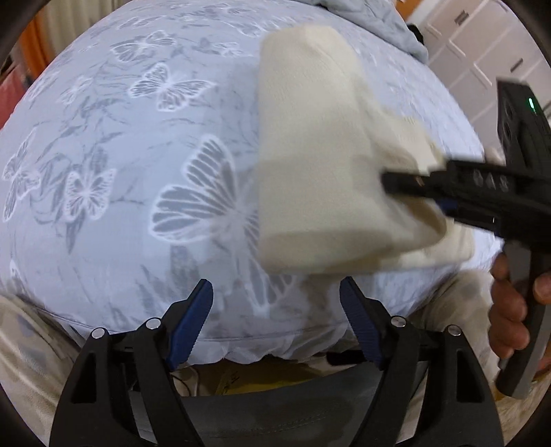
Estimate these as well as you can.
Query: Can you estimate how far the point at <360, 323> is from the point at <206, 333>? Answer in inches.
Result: 4.7 in.
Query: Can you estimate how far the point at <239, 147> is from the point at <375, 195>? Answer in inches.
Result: 5.3 in.
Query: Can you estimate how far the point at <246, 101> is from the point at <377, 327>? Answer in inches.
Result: 10.0 in.
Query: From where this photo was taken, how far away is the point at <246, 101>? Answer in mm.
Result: 223 mm.
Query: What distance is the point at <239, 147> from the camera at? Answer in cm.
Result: 19.8 cm.
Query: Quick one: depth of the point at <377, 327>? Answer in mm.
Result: 70 mm.
